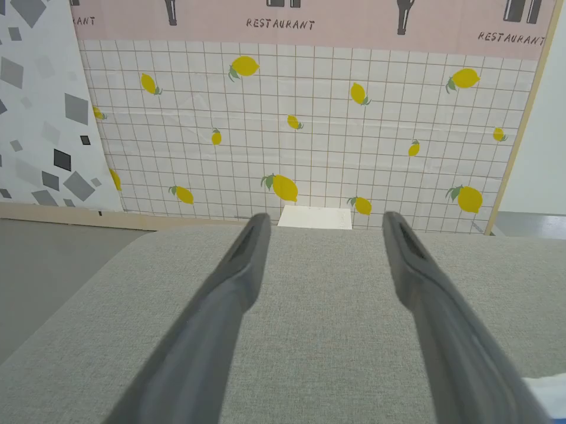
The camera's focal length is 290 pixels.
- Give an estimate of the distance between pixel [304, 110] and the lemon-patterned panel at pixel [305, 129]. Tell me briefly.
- About 5.2 cm apart.
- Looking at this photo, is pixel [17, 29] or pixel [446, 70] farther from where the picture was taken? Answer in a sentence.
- Pixel [17, 29] is the farther one.
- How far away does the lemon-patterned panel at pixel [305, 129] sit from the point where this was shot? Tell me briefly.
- Approximately 81.9 cm.
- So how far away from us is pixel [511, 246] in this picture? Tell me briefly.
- Maybe 36.5 cm.
